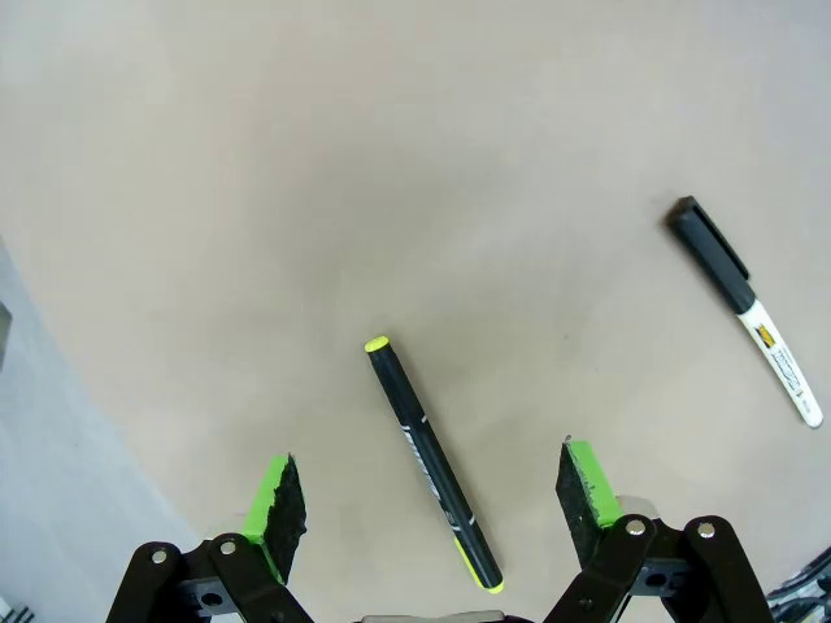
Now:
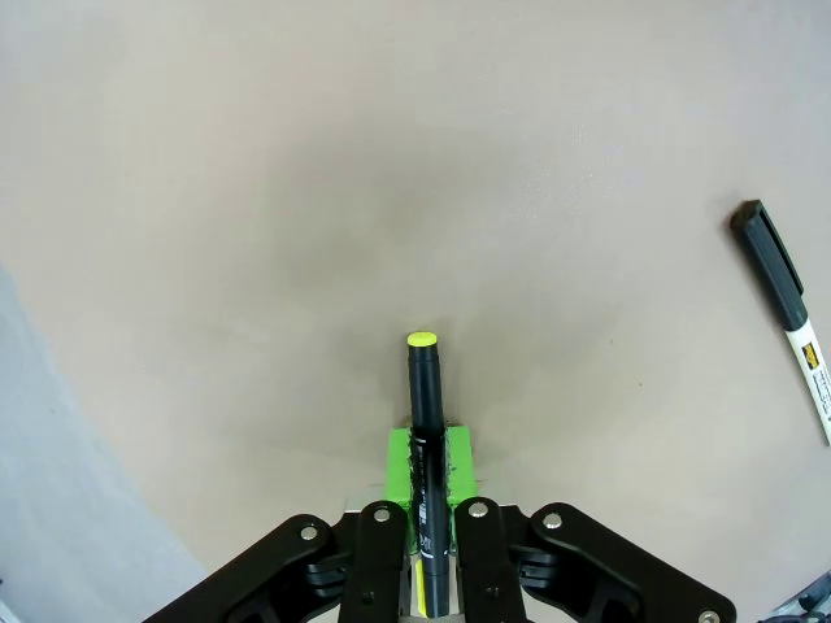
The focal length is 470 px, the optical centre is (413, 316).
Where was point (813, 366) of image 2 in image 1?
[770, 345]
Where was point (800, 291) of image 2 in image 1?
[745, 275]
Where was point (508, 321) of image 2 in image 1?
[468, 326]
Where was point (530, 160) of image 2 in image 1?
[473, 185]
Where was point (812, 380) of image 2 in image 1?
[772, 359]
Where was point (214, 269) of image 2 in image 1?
[217, 299]
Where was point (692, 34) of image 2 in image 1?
[616, 51]
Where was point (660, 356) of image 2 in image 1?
[612, 347]
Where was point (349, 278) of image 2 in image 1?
[330, 299]
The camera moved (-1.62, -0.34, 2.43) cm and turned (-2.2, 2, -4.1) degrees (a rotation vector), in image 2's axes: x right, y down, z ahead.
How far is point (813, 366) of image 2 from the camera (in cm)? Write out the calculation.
Match in image 1: (770, 345)
Lens distortion: too large to triangulate
Depth by eye: about 13.6 cm
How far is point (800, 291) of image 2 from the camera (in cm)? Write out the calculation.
Match in image 1: (745, 275)
Lens distortion: too large to triangulate
Depth by eye: about 13.0 cm
